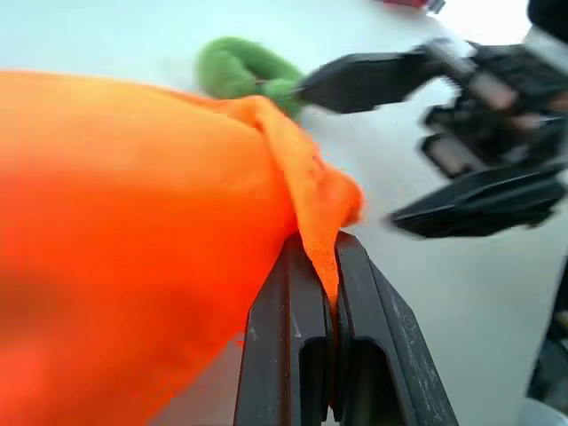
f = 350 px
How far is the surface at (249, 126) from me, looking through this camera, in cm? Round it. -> Roughly 11 centimeters.
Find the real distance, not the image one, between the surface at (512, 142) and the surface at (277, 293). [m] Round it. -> Roughly 0.13 meters.
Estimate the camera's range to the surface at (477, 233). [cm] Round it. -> Roughly 14 centimeters.
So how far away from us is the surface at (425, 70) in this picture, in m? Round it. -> Roughly 0.18 meters.
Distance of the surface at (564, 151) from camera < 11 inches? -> Yes.
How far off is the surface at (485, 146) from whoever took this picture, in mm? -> Roughly 155 millimeters.
